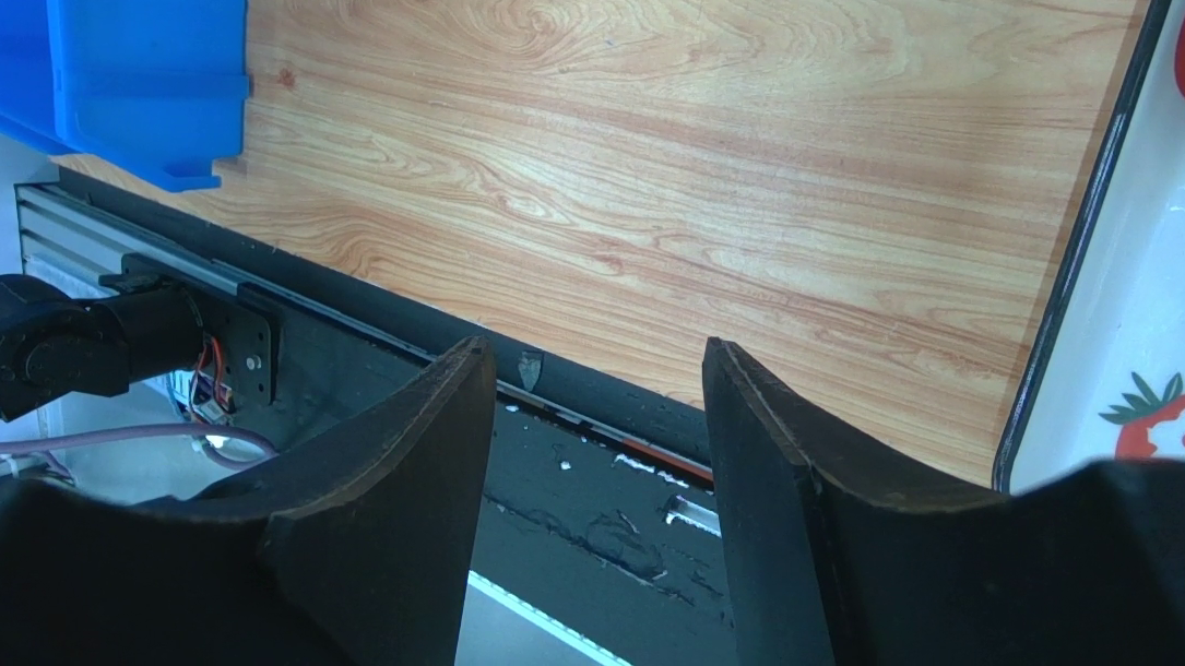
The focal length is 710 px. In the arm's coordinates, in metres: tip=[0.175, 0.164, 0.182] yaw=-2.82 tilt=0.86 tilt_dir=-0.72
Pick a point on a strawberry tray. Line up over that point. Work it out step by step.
Strawberry tray: at (1168, 369)
Going straight down, the gripper lands at: (809, 249)
Error right in the image ≈ 0.122 m
Error up in the image ≈ -0.031 m
Image right, in the arm's axes = (cos(yaw), sin(yaw)) = (cos(-2.82), sin(-2.82)) = (-0.949, -0.316)
Image up, in the arm's axes = (-sin(yaw), cos(yaw)) = (0.316, -0.949)
Move = error right · image right + error up · image up = 0.122 · (-0.949, -0.316) + (-0.031) · (0.316, -0.949) = (-0.126, -0.009) m
New position = tip + move = (0.175, 0.164) + (-0.126, -0.009) = (0.049, 0.155) m
Distance to move = √((-0.126)² + (-0.009)²) = 0.126 m
Lined up already (within 0.02 m)? 0.126 ≥ 0.02, so no
